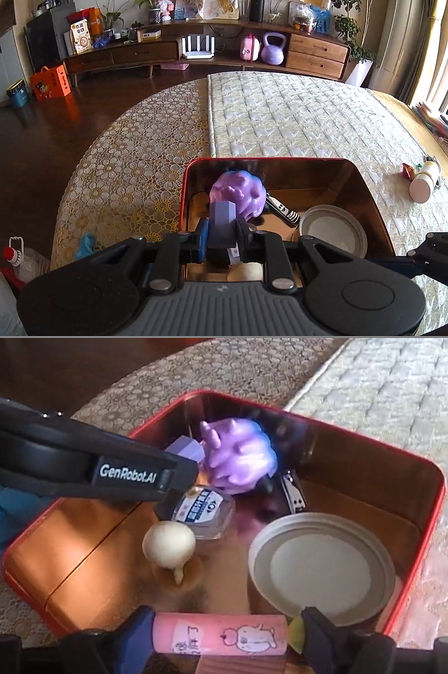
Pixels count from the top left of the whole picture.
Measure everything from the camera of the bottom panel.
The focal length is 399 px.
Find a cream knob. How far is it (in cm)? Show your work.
Location: (168, 544)
Opposite edges: (144, 537), (190, 558)
Size in pixels = √((190 − 144)² + (558 − 537)²) = 51 px
True size ≈ 3.0 cm
Depth = focal length × true size ÷ size in pixels = 399 × 3.0 ÷ 51 = 23.5 cm
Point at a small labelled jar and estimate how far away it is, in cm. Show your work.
Location: (197, 508)
Opposite edges: (180, 499), (228, 525)
Size in pixels = √((228 − 180)² + (525 − 499)²) = 55 px
True size ≈ 3.5 cm
Depth = focal length × true size ÷ size in pixels = 399 × 3.5 ÷ 55 = 25.4 cm
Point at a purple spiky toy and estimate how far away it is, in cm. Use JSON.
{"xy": [239, 457], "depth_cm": 23.9}
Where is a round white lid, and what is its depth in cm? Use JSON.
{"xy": [324, 569], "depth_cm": 20.2}
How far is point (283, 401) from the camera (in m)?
0.368
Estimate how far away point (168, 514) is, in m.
0.252
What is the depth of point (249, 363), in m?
0.428
